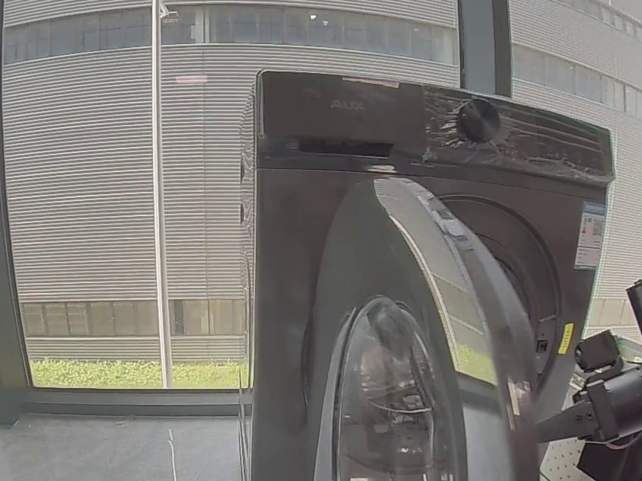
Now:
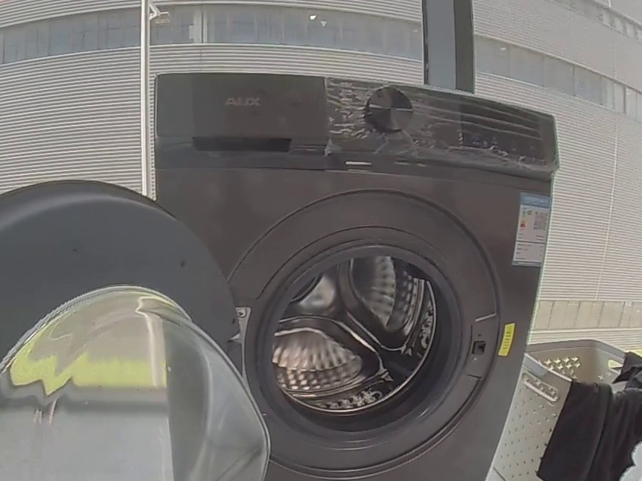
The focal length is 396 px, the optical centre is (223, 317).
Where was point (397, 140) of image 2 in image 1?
[486, 149]
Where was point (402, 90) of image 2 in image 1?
[487, 102]
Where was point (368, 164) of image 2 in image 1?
[459, 172]
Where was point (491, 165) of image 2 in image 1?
[560, 175]
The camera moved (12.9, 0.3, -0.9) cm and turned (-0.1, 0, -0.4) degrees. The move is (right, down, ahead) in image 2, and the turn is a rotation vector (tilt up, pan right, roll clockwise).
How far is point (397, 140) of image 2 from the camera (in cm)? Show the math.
Match in image 1: (486, 149)
Lens distortion: too large to triangulate
Estimated depth: about 45.2 cm
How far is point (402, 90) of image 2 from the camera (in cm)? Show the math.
Match in image 1: (487, 102)
Lens distortion: too large to triangulate
Estimated depth: about 44.1 cm
